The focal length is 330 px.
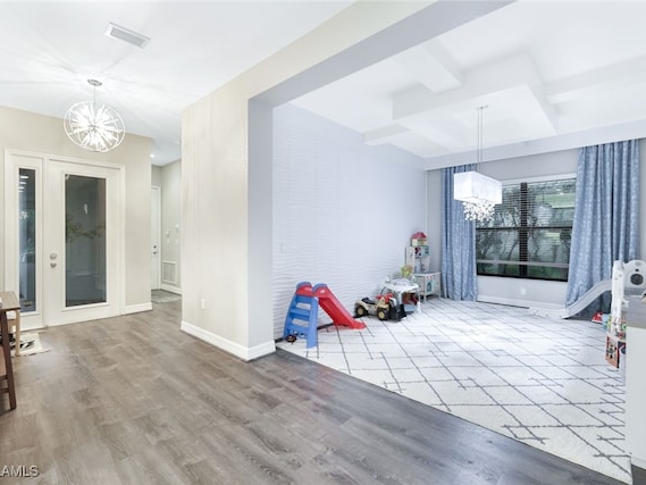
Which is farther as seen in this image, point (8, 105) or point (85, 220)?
point (85, 220)

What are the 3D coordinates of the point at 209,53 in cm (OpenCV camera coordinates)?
(-102, -170, 295)

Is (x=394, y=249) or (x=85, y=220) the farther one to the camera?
(x=394, y=249)

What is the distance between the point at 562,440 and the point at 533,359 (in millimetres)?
1489

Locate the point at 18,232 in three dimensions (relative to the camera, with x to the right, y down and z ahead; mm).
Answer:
(-3929, -133, 4229)

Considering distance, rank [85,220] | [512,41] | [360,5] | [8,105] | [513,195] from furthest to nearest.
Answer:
[513,195], [85,220], [8,105], [512,41], [360,5]

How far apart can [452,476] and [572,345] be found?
10.0 ft

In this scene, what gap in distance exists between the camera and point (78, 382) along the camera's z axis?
2.80 metres

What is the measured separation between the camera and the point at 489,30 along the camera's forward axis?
8.69ft

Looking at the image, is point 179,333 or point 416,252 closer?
point 179,333

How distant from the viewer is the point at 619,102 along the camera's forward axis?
4.07 metres

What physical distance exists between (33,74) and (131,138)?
6.18 ft

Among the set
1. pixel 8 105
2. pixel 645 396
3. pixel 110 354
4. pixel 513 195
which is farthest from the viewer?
pixel 513 195

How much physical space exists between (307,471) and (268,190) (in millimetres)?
2531

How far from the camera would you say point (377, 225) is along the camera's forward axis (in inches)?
225

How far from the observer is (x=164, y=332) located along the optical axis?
422 cm

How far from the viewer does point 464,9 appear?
76.4 inches

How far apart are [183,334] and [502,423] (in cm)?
355

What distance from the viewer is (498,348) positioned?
12.1 feet

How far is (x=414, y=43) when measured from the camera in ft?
7.59

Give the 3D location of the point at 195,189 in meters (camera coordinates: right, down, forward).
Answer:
(-1.58, -0.67, 4.08)

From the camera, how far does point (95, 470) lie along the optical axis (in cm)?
175

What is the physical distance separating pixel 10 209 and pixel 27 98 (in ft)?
4.60
